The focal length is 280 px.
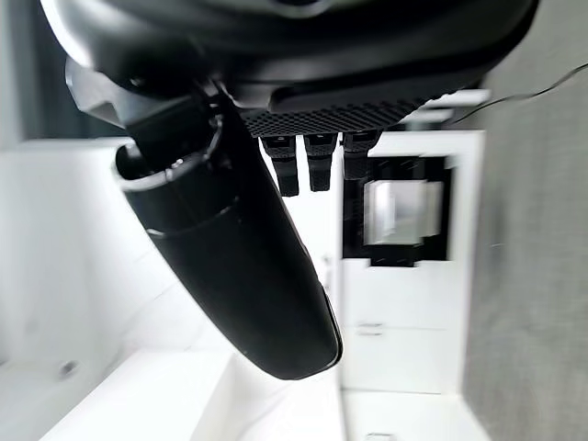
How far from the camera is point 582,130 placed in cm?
86.1

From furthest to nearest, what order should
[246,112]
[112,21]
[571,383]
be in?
[571,383]
[246,112]
[112,21]

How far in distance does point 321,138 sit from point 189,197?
0.304 ft

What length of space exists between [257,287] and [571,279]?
50.79 inches

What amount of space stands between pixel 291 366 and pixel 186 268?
4.3 cm

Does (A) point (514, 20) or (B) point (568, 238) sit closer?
(A) point (514, 20)

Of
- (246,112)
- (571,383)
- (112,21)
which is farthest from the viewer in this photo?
(571,383)

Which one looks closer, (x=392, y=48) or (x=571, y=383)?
(x=392, y=48)

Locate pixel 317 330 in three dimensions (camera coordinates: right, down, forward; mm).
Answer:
(7, 28, 77)

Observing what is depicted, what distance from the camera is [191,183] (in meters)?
0.05

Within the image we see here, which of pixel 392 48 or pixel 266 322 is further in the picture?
pixel 266 322

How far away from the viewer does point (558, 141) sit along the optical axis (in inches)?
37.31

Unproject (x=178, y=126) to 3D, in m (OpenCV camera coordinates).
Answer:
(-0.021, -0.019, 0.051)

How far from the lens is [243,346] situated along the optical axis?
3.01 inches

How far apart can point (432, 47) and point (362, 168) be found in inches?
5.03

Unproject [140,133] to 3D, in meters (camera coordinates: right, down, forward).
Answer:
(-0.028, -0.018, 0.051)

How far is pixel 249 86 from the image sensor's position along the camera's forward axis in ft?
0.17

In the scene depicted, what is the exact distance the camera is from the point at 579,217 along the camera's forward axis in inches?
35.00

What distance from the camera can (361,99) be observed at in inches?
2.30

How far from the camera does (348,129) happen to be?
0.08 metres

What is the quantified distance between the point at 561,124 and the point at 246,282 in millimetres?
1317

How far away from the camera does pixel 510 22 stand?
0.05m

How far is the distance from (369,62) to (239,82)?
0.02 m
